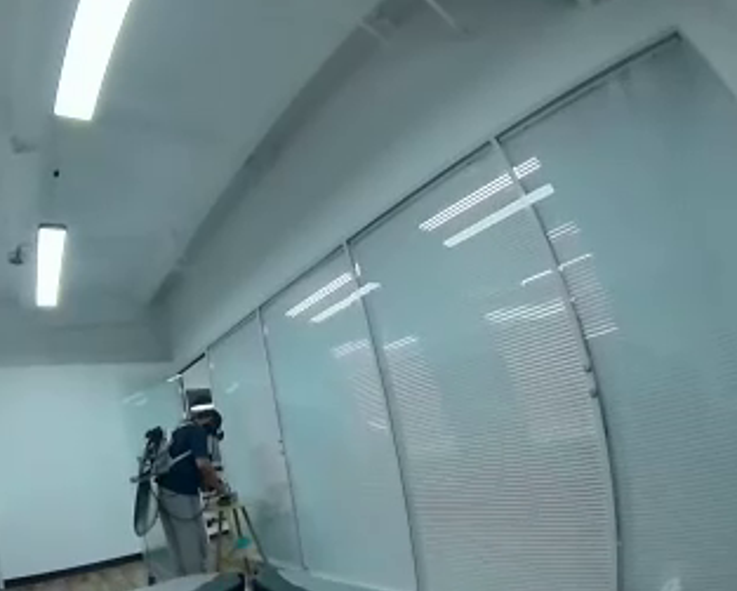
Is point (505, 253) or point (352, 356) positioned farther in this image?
point (352, 356)

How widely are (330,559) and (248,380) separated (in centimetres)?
176.4

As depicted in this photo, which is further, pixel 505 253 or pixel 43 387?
pixel 43 387

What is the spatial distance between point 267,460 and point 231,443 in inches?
24.23

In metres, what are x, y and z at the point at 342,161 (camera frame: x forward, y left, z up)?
(2.701, 0.159, 0.990)

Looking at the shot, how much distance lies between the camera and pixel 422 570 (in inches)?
69.82

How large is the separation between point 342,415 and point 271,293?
4.101 ft

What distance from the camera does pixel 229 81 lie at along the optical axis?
2308 millimetres

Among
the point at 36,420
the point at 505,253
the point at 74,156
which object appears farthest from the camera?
the point at 36,420

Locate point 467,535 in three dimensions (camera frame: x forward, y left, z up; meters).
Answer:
(1.693, -0.614, -1.236)

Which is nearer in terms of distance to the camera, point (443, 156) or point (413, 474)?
point (413, 474)

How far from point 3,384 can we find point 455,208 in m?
4.597

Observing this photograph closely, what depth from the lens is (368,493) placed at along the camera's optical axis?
6.976ft

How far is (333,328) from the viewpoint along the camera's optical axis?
2568 mm

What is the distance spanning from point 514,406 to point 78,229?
3.781 metres

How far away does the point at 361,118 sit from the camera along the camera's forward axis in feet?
8.614

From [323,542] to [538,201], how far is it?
8.516 feet

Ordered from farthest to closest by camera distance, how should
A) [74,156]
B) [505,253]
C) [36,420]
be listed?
[36,420]
[74,156]
[505,253]

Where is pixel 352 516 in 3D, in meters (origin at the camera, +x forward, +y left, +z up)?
(2.170, 0.040, -1.502)

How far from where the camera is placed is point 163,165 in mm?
2689

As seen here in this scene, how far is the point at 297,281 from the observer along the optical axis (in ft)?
9.463

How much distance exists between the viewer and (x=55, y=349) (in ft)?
10.325

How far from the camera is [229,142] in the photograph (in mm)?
2786
